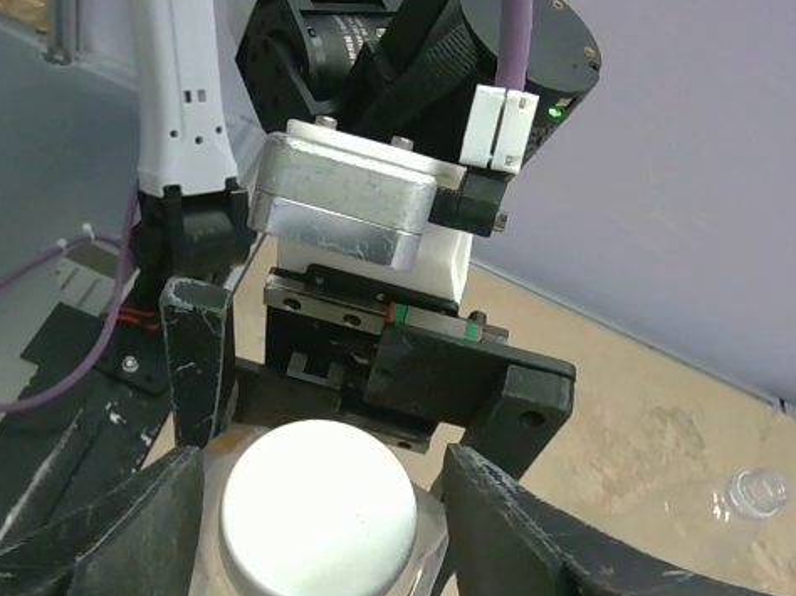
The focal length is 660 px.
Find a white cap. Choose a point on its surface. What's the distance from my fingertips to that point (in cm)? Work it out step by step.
Where the fingertips would meet: at (322, 460), depth ≈ 14.9 cm
White cap: at (318, 521), depth ≈ 12.8 cm
Ahead = object depth - fingertip depth = 12.8 - 14.9 = -2.1 cm
Right of the fingertips ≈ -0.1 cm
Down from the fingertips ≈ 0.9 cm
Distance = √(ahead² + right² + down²) = √((-2.1)² + (-0.1)² + 0.9²) = 2.3 cm
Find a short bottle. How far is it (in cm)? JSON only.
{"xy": [321, 554], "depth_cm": 12.5}
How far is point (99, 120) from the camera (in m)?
0.708
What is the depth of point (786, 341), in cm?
80.0
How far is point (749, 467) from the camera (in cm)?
73.5
